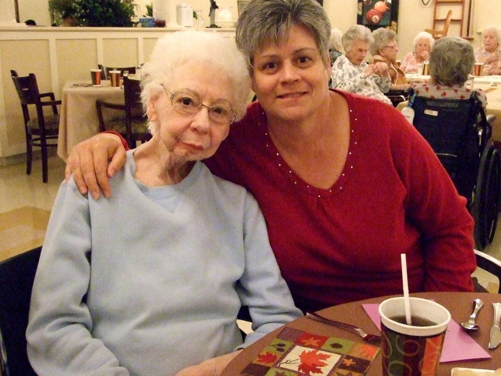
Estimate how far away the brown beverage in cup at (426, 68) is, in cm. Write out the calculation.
Opposite edges: (426, 60), (425, 75)
Physical span across the line of sight ≈ 16.0 cm
Apparent span = sqrt((426 - 425)^2 + (75 - 60)^2) = 15 px
Focal length ≈ 530 px
Distance = focal length * physical span / apparent span = 530 * 16.0 / 15 = 565.3 cm
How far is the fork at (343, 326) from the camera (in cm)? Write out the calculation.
Opposite edges: (306, 313), (379, 341)
Physical span across the line of sight ≈ 15.0 cm
Apparent span = sqrt((379 - 306)^2 + (341 - 313)^2) = 78 px
Distance = focal length * physical span / apparent span = 530 * 15.0 / 78 = 101.9 cm
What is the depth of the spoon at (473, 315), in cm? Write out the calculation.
Opposite edges: (482, 301), (466, 331)
Physical span across the line of sight ≈ 6.6 cm
Apparent span = sqrt((482 - 466)^2 + (331 - 301)^2) = 34 px
Distance = focal length * physical span / apparent span = 530 * 6.6 / 34 = 102.9 cm
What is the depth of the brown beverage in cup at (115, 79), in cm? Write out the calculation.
Opposite edges: (114, 70), (114, 87)
Physical span across the line of sight ≈ 15.8 cm
Apparent span = 87 - 70 = 17 px
Distance = focal length * physical span / apparent span = 530 * 15.8 / 17 = 492.6 cm
